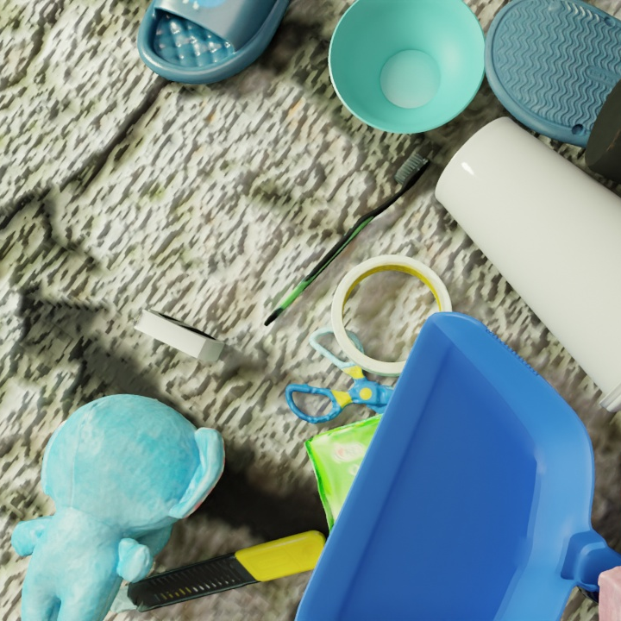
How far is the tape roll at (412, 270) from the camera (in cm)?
61.8
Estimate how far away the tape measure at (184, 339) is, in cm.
61.3
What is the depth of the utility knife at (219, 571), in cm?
61.5
